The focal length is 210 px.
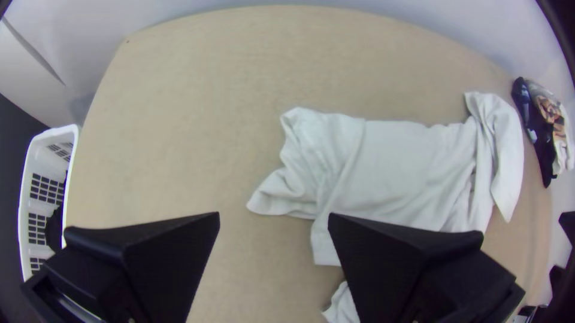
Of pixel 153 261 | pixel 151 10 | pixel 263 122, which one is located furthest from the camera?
pixel 151 10

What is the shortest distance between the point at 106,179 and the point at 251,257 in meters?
0.225

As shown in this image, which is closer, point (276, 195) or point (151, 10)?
point (276, 195)

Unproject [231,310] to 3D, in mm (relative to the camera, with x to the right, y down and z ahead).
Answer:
(-42, 147, 170)

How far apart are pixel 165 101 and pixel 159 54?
11.7 cm

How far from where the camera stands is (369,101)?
22.3 centimetres

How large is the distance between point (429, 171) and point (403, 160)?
40 millimetres

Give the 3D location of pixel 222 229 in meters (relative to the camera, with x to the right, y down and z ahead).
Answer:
(-0.050, 0.064, 0.194)

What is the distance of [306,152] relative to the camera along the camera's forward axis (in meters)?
0.190

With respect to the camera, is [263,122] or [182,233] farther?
[263,122]

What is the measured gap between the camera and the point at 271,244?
0.188 meters

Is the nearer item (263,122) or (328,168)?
(328,168)

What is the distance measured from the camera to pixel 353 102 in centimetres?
22.4

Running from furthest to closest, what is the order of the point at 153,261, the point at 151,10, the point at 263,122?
the point at 151,10, the point at 263,122, the point at 153,261

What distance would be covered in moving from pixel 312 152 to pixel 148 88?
0.837 ft

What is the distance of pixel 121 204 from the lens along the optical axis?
20.8 centimetres

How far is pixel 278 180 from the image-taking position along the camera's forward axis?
0.630 feet

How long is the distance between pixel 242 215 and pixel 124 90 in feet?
0.926

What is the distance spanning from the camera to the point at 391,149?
7.28 inches

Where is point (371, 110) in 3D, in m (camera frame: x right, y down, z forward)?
(0.117, -0.066, 0.220)

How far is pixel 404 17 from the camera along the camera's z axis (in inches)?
11.15

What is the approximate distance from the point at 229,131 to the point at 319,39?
0.627 feet

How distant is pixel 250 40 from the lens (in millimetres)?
263
